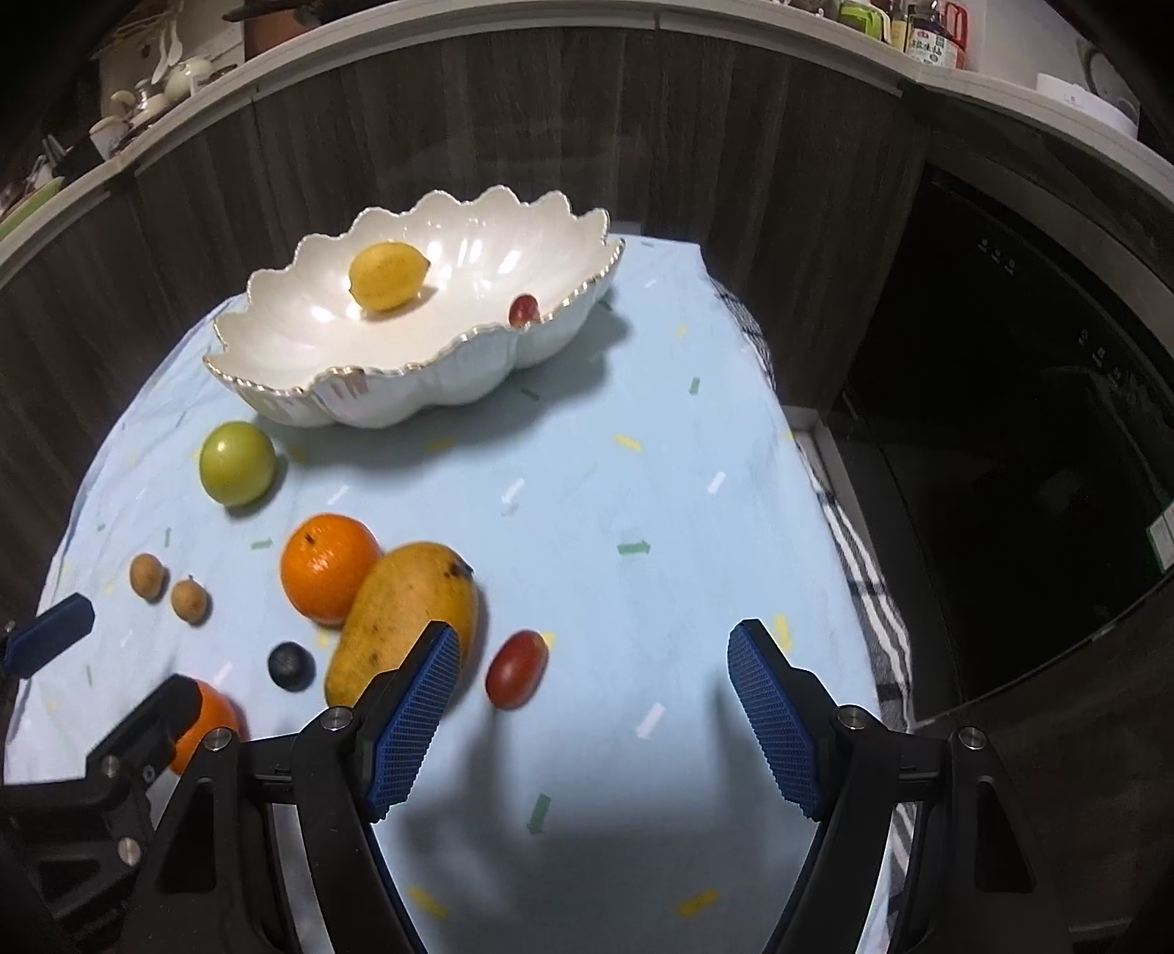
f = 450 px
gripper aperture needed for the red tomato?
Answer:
roughly 0.7 in
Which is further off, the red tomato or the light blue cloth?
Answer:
That's the light blue cloth.
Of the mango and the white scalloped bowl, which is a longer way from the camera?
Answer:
I think the white scalloped bowl.
